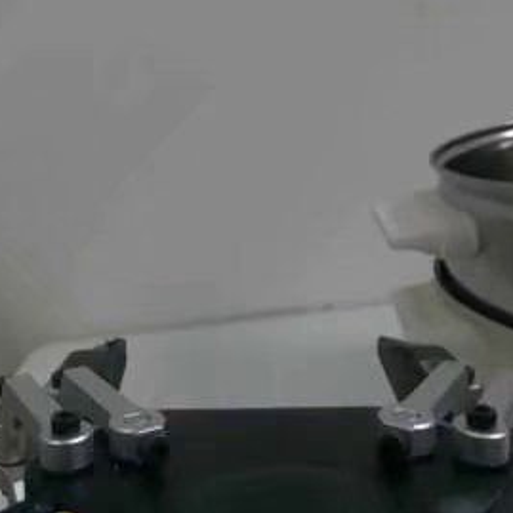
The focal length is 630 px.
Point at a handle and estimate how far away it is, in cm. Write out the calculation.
Pixel: (426, 225)
Endpoints: (378, 224), (475, 224)
Span in the image = 475 - 378 = 97 px
Physical span ~ 5.5 cm
Distance from the camera = focal length * physical span / span in the image = 630 * 5.5 / 97 = 35.7 cm
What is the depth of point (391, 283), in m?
0.73
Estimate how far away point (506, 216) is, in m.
0.30
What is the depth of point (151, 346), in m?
0.71
